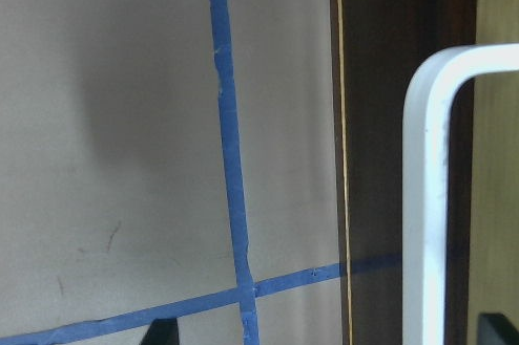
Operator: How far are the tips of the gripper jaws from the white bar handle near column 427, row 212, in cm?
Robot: 5.1 centimeters
